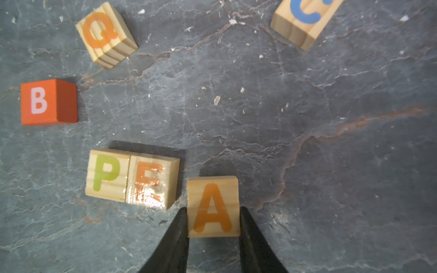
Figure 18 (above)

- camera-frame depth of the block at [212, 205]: 9.2 cm
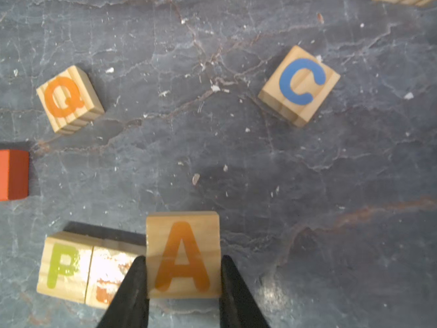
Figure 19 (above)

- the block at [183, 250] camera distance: 9.2 cm
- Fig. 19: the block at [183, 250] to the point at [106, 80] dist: 11.5 cm
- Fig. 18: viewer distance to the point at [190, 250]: 11.1 cm
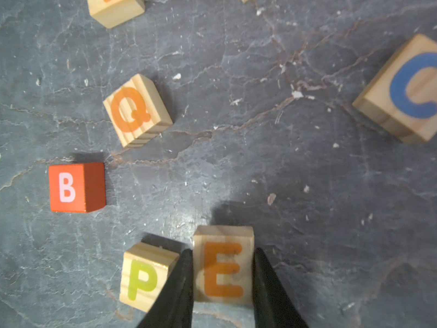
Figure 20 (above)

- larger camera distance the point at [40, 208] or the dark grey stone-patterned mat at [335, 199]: the point at [40, 208]
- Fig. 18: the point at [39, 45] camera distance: 13.1 cm
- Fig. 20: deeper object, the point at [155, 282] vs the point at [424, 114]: the point at [155, 282]
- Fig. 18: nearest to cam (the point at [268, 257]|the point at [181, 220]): the point at [268, 257]
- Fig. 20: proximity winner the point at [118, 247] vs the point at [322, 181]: the point at [322, 181]
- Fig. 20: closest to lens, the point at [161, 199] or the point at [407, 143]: the point at [407, 143]
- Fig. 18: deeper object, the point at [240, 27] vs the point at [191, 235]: the point at [240, 27]
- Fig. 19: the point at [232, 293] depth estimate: 7.7 cm
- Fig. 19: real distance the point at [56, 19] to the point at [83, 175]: 10.8 cm
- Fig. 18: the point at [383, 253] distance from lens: 9.7 cm
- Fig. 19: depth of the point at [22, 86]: 13.4 cm
